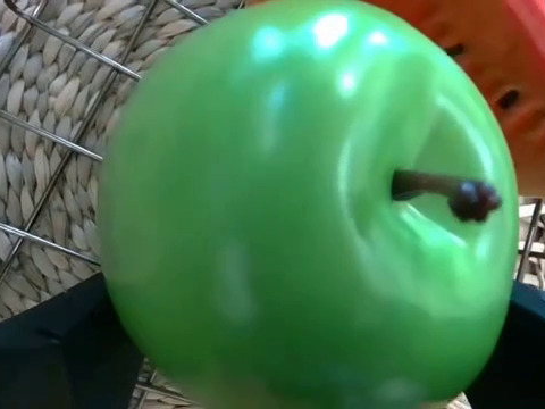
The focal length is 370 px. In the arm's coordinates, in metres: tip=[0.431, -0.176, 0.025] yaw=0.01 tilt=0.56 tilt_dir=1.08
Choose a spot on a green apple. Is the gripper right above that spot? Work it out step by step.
Green apple: pixel (309, 282)
Where the gripper would land: (271, 265)
Error right in the picture ≈ -0.020 m (measured in the arm's xy plane; from this camera angle, the point appears right of the landing spot)
Error up in the picture ≈ 0.000 m
Picture right, in the arm's axes = (cos(yaw), sin(yaw)) = (cos(0.01), sin(0.01)) = (1.000, 0.010)
Picture up, in the arm's axes = (-sin(yaw), cos(yaw)) = (-0.010, 1.000)
Move = error right × picture right + error up × picture up = -0.020 × (1.000, 0.010) + 0.000 × (-0.010, 1.000) = (-0.020, 0.000) m
Goal = tip + move = (0.431, -0.176) + (-0.020, 0.000) = (0.411, -0.176) m
Length of the move = √((-0.020)² + 0.000²) = 0.02000 m
Lined up (within 0.02 m)? 0.02000 ≥ 0.02, so no
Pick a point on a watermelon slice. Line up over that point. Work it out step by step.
Watermelon slice: pixel (504, 38)
Where the gripper would land: (271, 265)
Error right in the picture ≈ 0.034 m
Error up in the picture ≈ 0.054 m
Picture right, in the arm's axes = (cos(yaw), sin(yaw)) = (cos(0.01), sin(0.01)) = (1.000, 0.010)
Picture up, in the arm's axes = (-sin(yaw), cos(yaw)) = (-0.010, 1.000)
Move = error right × picture right + error up × picture up = 0.034 × (1.000, 0.010) + 0.054 × (-0.010, 1.000) = (0.033, 0.054) m
Goal = tip + move = (0.431, -0.176) + (0.033, 0.054) = (0.464, -0.122) m
Length of the move = √(0.033² + 0.054²) = 0.063 m
Lined up already (within 0.02 m)? 0.063 ≥ 0.02, so no
